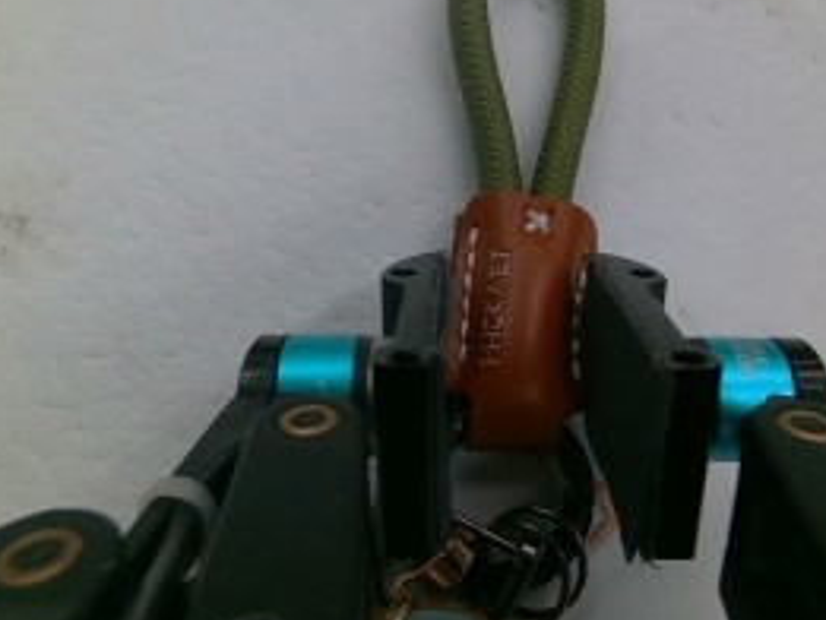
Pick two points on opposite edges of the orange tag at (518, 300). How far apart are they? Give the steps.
Physical size ≈ 3.5 cm
Edge pixels: (501, 450), (531, 196)
Apparent size = √((531 − 501)² + (450 − 196)²) = 256 px
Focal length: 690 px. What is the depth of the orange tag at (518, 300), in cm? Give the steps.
Depth = focal length × physical size / apparent size = 690 × 3.5 / 256 = 9.4 cm
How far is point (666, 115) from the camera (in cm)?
13.0
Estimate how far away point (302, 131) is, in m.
0.125
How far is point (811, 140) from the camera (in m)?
0.130
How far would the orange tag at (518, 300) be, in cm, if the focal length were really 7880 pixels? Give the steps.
Depth = focal length × physical size / apparent size = 7880 × 3.5 / 256 = 107.7 cm
